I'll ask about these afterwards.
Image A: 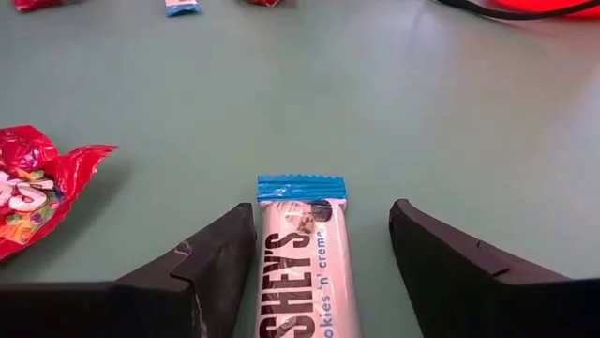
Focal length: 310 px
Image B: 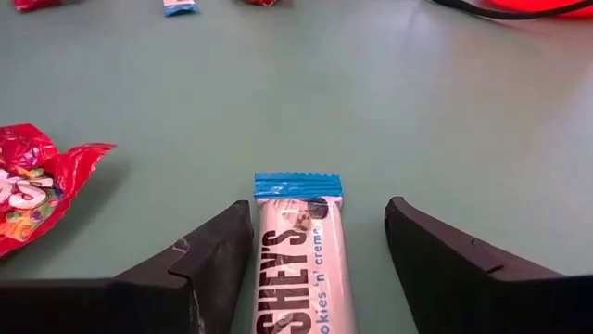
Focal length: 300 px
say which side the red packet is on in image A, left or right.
Left.
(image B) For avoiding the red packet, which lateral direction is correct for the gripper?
Right.
